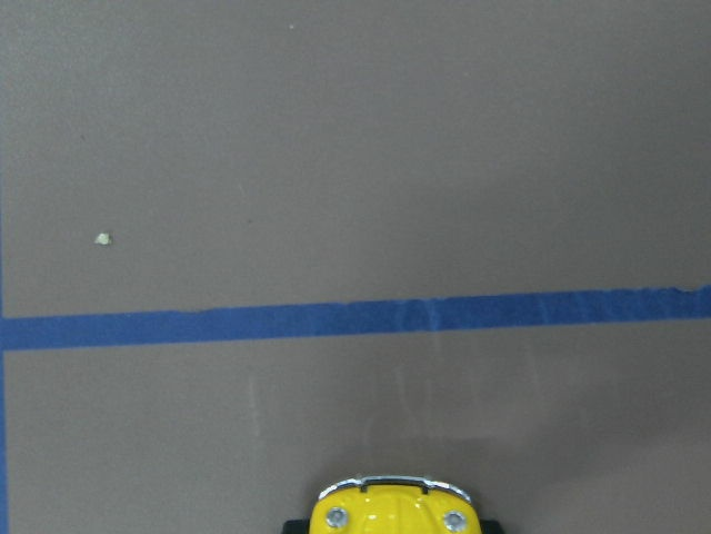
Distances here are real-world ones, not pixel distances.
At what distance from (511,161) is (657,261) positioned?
0.054 meters

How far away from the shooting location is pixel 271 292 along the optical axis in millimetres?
159

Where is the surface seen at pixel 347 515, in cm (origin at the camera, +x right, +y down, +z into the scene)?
(-0.2, 6.7, 14.0)

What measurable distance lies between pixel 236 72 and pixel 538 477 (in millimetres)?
155

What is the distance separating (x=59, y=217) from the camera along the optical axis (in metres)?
0.160

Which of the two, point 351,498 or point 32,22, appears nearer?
point 351,498

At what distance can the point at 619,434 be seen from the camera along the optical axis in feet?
0.513

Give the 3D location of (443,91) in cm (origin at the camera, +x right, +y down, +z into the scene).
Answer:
(2.8, -5.5, 16.1)

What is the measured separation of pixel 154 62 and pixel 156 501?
0.444 feet

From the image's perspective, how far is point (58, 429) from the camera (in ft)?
0.515

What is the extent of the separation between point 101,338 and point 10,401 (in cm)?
3.4

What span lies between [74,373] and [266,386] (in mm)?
59

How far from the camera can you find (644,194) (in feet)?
0.524

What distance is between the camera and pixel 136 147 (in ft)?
0.529

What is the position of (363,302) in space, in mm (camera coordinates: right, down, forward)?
(3, 10, 159)

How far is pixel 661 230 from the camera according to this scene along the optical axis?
159mm

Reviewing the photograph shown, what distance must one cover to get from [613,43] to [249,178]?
122 millimetres

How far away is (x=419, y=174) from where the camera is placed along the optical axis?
6.31 inches

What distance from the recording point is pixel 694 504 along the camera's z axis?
155mm
